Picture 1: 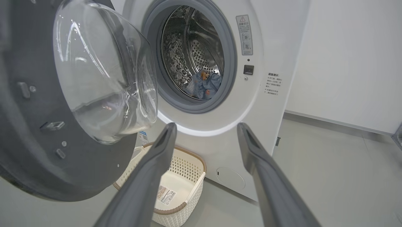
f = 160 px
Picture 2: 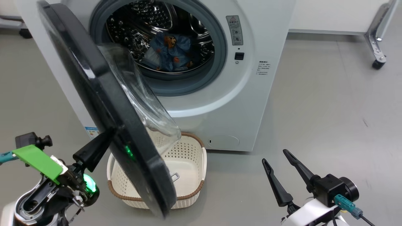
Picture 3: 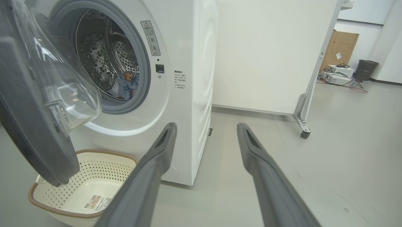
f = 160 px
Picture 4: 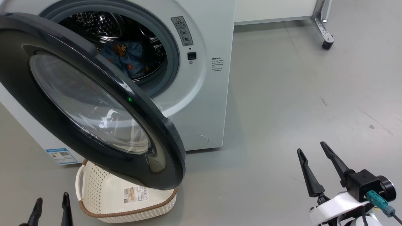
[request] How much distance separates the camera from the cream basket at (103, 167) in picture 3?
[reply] Estimated at 59.5 cm.
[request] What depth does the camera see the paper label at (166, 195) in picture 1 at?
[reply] Estimated at 57.7 cm.
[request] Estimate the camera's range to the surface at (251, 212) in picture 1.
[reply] Depth: 52.9 cm.
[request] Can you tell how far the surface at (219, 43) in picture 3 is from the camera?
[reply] Looks like 90.6 cm.
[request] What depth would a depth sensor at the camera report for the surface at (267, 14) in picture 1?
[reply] About 27.4 cm from the camera.
